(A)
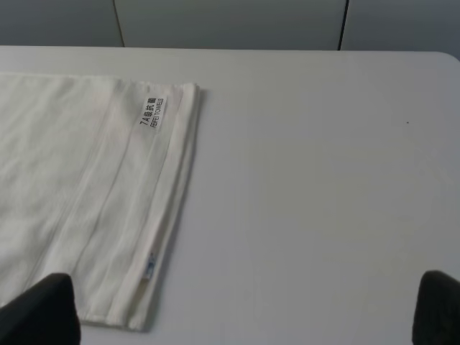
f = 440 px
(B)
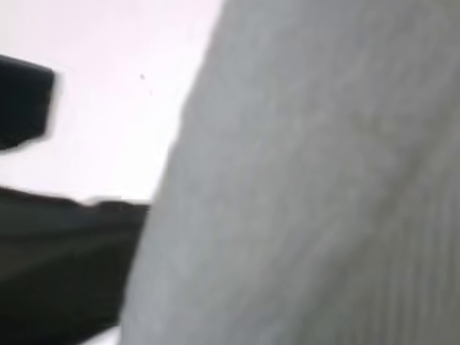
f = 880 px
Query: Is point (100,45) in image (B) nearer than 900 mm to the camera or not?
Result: yep
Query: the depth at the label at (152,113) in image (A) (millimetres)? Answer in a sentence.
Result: The estimated depth of the label at (152,113) in image (A) from the camera is 553 mm.
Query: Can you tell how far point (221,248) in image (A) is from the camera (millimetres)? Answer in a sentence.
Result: From where the picture was taken, point (221,248) in image (A) is about 425 mm away.
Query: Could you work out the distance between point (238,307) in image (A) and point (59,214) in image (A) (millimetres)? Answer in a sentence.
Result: Measured point to point, point (238,307) in image (A) and point (59,214) in image (A) are 207 mm apart.
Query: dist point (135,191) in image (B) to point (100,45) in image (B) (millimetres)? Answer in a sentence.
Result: In the real scene, point (135,191) in image (B) and point (100,45) in image (B) are separated by 66 mm, point to point.
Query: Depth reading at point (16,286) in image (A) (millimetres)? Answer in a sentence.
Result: Point (16,286) in image (A) appears at a camera distance of 398 mm.
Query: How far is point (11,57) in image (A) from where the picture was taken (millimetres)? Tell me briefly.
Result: The scene depth at point (11,57) in image (A) is 644 mm.
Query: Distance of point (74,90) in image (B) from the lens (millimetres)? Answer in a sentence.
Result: Measured from the camera, point (74,90) in image (B) is 373 mm away.
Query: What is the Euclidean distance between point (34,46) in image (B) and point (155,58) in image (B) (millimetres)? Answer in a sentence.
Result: The vector from point (34,46) in image (B) to point (155,58) in image (B) has a length of 95 mm.
